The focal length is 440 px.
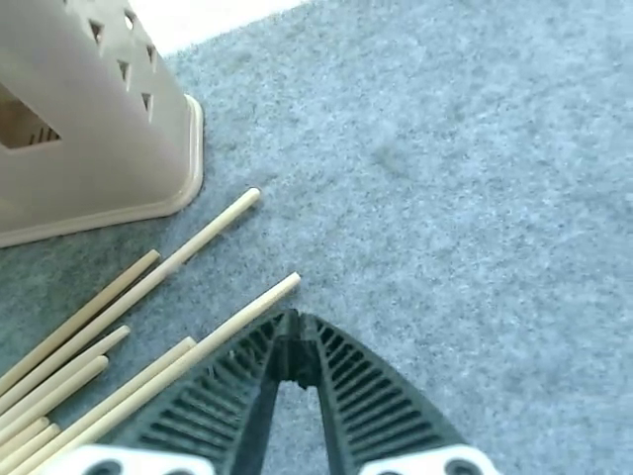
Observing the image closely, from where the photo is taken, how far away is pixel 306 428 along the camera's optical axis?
15.9cm

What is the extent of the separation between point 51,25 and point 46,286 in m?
0.12

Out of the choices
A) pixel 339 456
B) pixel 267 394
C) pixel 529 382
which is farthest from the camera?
pixel 529 382

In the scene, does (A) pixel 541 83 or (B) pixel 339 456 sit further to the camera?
(A) pixel 541 83

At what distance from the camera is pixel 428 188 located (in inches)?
7.61

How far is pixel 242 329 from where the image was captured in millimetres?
181

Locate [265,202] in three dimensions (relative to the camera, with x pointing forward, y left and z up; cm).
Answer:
(20.3, 2.8, 1.6)

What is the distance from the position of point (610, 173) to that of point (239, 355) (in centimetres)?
16.6

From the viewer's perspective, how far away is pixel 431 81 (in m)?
0.22

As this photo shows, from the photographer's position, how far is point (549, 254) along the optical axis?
173mm

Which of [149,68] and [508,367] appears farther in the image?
[149,68]

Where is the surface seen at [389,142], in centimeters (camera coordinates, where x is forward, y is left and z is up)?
(20.7, -2.8, 4.4)

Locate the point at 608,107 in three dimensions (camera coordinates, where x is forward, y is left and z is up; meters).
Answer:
(0.197, -0.124, 0.058)

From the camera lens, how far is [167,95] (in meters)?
0.20

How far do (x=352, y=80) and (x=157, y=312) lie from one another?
145mm

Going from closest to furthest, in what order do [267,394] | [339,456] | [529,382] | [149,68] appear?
1. [339,456]
2. [267,394]
3. [529,382]
4. [149,68]

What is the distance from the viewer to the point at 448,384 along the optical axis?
6.21 inches

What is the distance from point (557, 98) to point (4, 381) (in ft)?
0.87

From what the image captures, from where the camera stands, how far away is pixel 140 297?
0.19 m

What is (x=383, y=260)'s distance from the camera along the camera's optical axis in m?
0.18

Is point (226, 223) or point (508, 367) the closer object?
point (508, 367)

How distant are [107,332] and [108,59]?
0.11 metres

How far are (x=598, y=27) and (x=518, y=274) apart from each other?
14.0 cm
